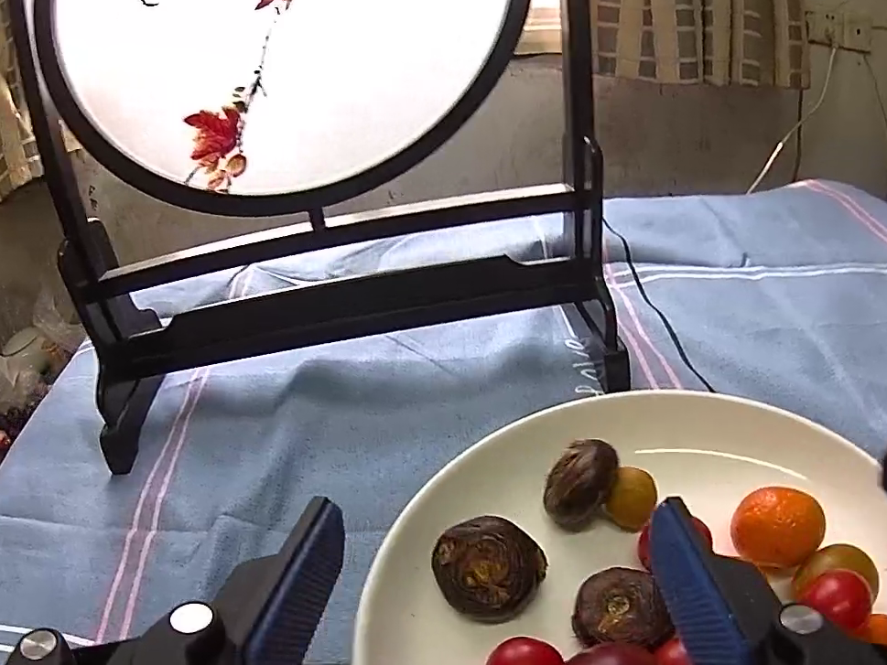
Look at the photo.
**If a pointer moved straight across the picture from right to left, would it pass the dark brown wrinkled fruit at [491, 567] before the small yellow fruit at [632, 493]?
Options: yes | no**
no

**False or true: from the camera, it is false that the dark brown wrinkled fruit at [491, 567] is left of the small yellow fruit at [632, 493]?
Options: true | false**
false

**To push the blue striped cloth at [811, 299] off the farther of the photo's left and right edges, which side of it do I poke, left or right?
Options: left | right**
right

